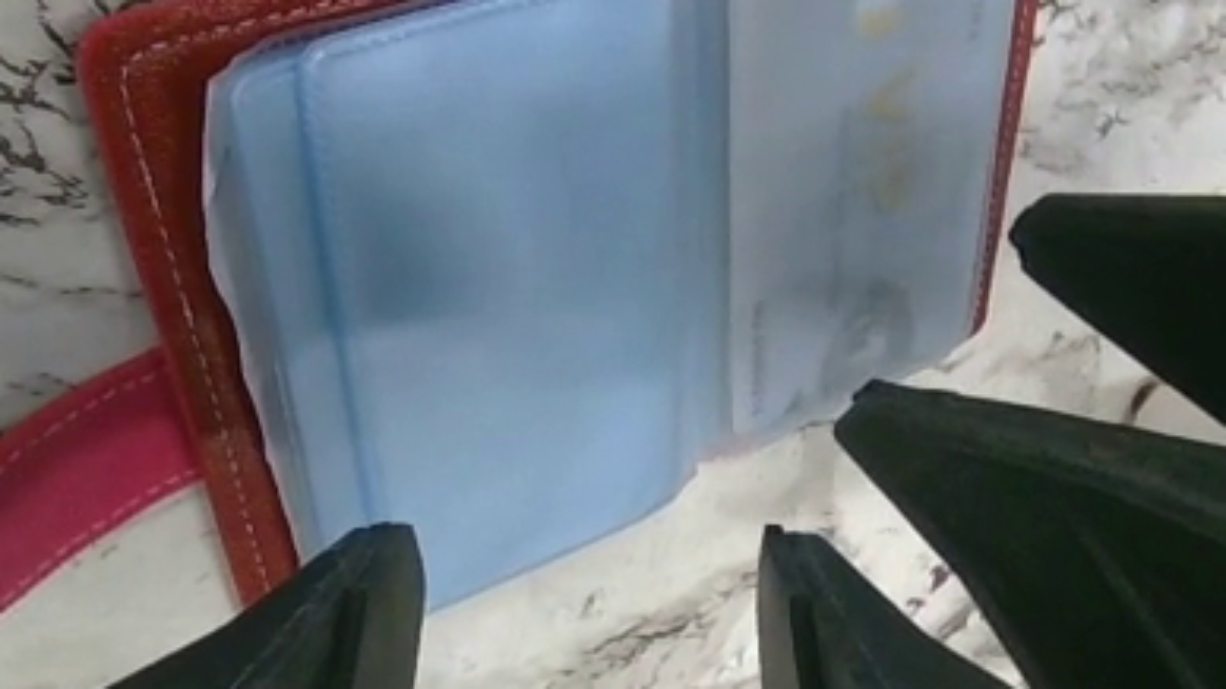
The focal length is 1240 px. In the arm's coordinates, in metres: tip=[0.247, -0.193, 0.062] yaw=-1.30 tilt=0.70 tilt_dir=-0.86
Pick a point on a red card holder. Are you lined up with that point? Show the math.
Red card holder: at (165, 418)
Where the gripper would land, going straight down: (433, 418)
Error right in the image ≈ -0.033 m
Error up in the image ≈ 0.008 m
Image right, in the arm's axes = (cos(yaw), sin(yaw)) = (cos(-1.30), sin(-1.30)) = (0.267, -0.964)
Image up, in the arm's axes = (-sin(yaw), cos(yaw)) = (0.964, 0.267)
Move = error right × image right + error up × image up = -0.033 × (0.267, -0.964) + 0.008 × (0.964, 0.267) = (-0.001, 0.034) m
Target = tip + move = (0.247, -0.193) + (-0.001, 0.034) = (0.246, -0.159) m
Distance to move = √((-0.001)² + 0.034²) = 0.034 m
Lined up (within 0.02 m)? 0.034 ≥ 0.02, so no
